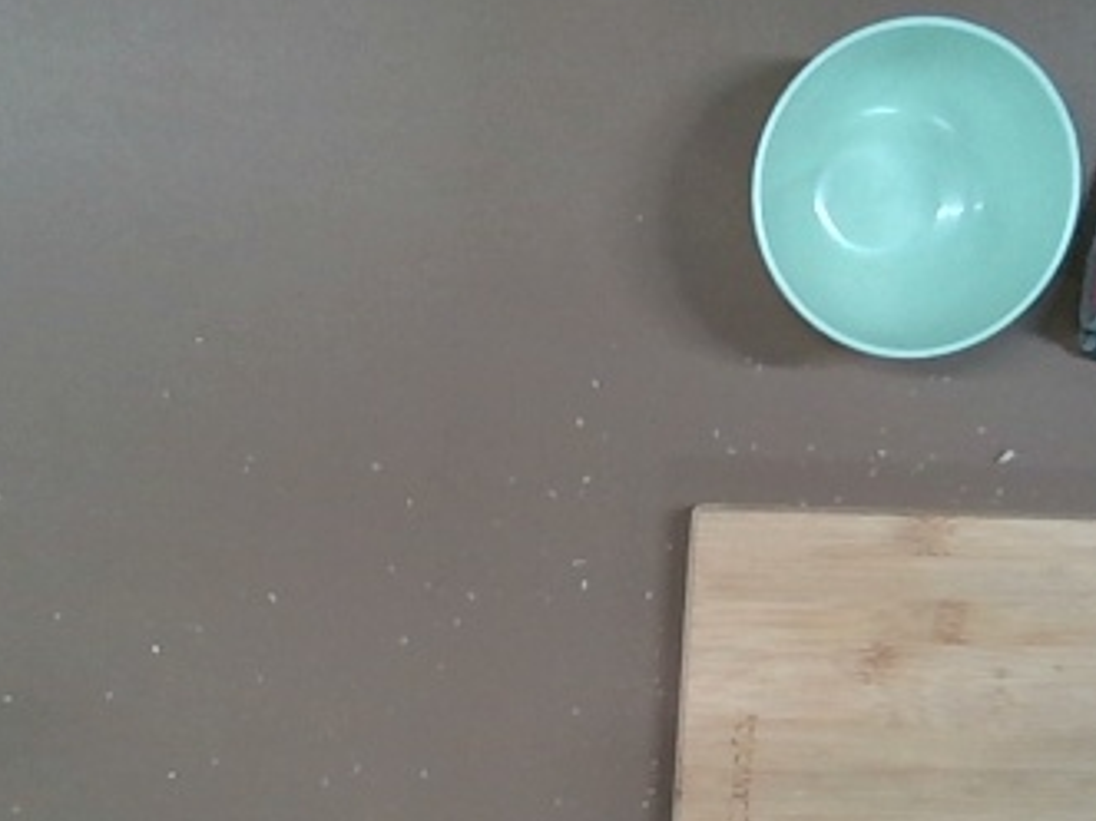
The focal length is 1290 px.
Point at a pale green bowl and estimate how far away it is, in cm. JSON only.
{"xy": [918, 147], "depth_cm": 49.0}
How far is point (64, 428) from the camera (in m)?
0.521
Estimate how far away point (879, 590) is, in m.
0.530
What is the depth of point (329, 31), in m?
0.492
